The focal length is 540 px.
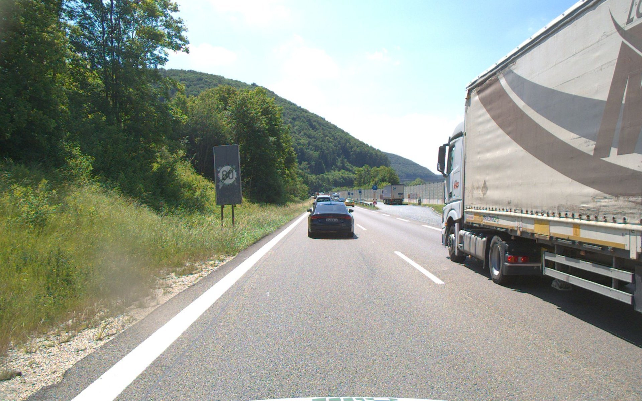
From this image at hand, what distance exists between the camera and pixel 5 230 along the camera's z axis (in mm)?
11255

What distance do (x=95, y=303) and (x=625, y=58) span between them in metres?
7.74

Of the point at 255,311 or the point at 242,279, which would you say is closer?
the point at 255,311

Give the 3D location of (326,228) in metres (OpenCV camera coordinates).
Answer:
(0.02, 1.15, 20.78)

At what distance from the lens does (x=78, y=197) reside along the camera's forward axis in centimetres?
1645

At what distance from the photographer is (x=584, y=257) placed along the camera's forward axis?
26.6 ft

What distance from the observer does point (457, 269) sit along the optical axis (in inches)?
474

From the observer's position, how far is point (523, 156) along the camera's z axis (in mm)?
9029

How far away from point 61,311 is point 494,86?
331 inches

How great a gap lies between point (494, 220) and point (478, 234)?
4.01ft

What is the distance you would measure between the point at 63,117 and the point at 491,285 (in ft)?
56.3

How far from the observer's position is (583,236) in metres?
7.04

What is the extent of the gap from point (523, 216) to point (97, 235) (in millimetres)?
10119

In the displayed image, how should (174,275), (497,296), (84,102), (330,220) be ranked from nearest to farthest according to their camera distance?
(497,296)
(174,275)
(330,220)
(84,102)

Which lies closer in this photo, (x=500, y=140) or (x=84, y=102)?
(x=500, y=140)

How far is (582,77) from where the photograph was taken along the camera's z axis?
706cm

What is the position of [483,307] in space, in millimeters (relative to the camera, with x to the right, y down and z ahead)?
(2253, 1511, 7735)

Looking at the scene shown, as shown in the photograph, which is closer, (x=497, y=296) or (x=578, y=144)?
(x=578, y=144)

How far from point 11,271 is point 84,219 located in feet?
18.6

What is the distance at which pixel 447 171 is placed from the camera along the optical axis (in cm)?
1439

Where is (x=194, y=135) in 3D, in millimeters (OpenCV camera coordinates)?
(-16217, -7258, 66508)

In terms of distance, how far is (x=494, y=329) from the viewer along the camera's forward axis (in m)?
6.48

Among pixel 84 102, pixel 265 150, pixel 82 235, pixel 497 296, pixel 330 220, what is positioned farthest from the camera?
pixel 265 150
